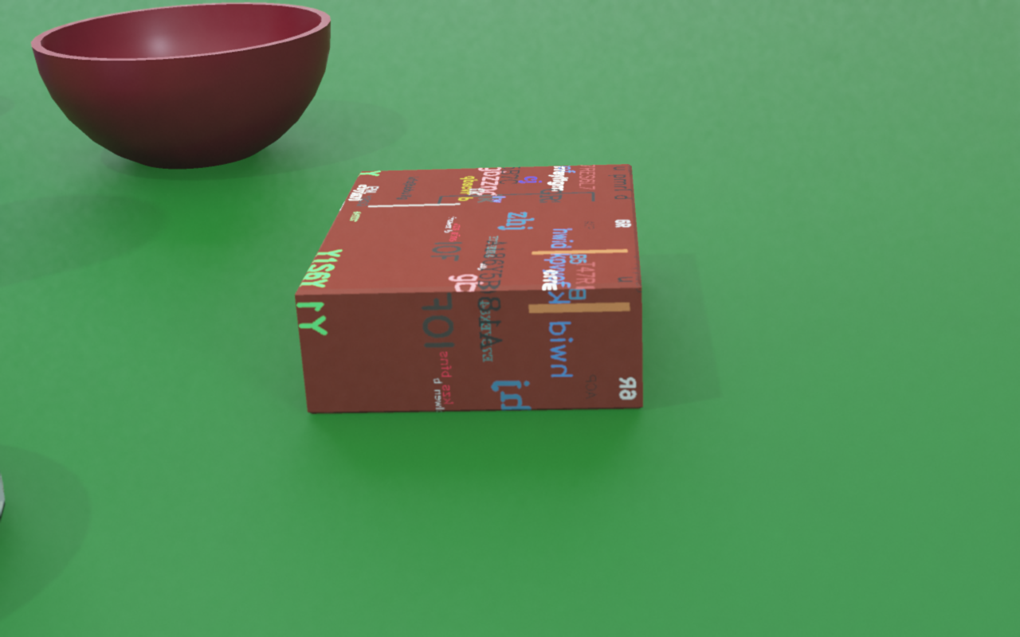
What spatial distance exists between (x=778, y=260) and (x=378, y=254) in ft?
0.393

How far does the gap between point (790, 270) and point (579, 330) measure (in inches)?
3.90

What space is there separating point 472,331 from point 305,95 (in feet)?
0.700

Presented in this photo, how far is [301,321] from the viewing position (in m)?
0.293

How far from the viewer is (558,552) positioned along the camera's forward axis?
0.810 ft

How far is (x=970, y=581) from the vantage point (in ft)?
0.764

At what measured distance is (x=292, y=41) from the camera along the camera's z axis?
18.14 inches

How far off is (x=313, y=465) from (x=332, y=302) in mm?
34

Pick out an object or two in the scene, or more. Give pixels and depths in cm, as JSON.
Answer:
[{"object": "bowl", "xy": [190, 89], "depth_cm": 44.7}]

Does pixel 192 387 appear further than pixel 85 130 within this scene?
No

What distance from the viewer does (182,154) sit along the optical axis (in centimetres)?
46.9

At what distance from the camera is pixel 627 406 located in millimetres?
297

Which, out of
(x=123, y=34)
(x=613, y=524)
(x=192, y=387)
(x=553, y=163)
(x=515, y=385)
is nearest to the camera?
(x=613, y=524)

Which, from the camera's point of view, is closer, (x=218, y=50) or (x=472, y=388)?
(x=472, y=388)

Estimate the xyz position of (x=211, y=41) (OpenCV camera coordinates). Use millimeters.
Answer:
(-112, -104, 534)

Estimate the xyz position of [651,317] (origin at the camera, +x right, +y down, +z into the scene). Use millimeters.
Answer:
(34, 0, 344)

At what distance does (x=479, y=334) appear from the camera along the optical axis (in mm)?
292

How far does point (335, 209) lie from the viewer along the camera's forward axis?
0.435 metres
